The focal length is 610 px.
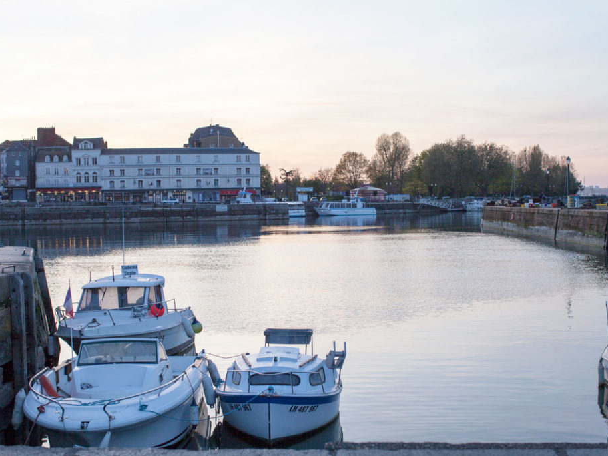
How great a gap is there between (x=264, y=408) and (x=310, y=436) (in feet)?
3.69

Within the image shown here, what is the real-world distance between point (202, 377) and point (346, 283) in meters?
19.9

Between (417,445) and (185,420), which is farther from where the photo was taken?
(185,420)

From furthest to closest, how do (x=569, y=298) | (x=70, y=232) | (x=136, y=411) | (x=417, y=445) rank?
1. (x=70, y=232)
2. (x=569, y=298)
3. (x=136, y=411)
4. (x=417, y=445)

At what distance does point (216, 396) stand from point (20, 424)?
3722 millimetres

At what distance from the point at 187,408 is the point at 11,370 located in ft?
14.1

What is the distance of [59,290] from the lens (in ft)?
99.0

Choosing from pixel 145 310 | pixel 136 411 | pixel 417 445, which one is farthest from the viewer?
pixel 145 310

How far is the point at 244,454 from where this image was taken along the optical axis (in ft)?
20.6

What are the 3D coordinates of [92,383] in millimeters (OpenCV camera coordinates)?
(-4018, 2954, 11575)

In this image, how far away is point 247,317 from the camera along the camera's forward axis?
2335cm

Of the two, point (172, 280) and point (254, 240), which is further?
point (254, 240)

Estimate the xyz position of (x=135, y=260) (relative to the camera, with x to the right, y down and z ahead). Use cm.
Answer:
(-1236, 240, 4466)

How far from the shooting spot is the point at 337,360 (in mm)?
13190

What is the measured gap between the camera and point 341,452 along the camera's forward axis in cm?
600

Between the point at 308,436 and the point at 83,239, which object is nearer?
the point at 308,436

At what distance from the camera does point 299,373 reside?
1212 cm

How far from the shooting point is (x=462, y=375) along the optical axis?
15.9m

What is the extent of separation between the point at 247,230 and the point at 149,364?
67465mm

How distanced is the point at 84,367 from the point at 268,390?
359cm

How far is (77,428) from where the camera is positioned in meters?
9.88

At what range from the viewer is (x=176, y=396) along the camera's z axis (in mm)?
11206

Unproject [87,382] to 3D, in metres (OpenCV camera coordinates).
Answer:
(-4.11, 2.93, 11.54)
